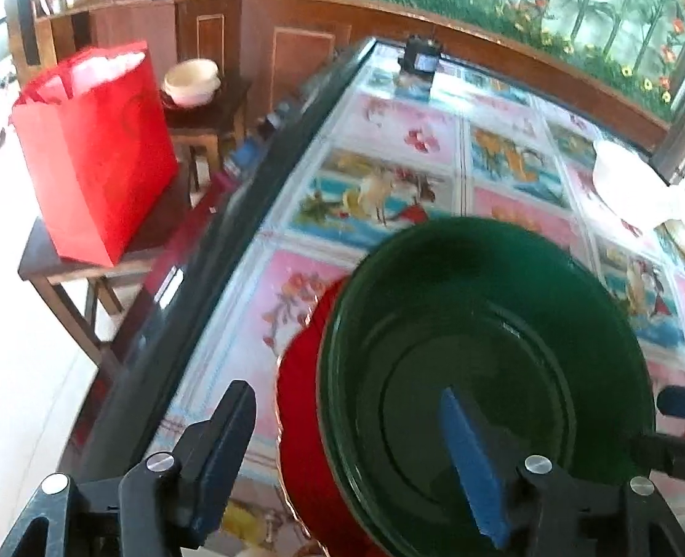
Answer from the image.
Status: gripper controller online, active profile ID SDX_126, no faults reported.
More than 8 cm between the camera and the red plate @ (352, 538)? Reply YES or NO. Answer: YES
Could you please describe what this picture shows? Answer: A large green bowl and a red item with a wavy edge sit on a table with a colourful patterned cover, with dark gripper fingers in the foreground and a red bag on a wooden stool to the left.
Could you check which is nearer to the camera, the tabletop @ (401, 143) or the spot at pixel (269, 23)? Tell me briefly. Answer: The tabletop @ (401, 143).
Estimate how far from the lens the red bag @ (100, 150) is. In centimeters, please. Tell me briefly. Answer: About 41.1 cm from the camera.
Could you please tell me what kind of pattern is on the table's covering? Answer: Squares with colourful pictures
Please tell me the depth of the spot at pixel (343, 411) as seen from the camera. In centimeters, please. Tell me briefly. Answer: 11.9 cm, roughly.
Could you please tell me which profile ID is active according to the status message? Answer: The active profile ID is SDX_126.
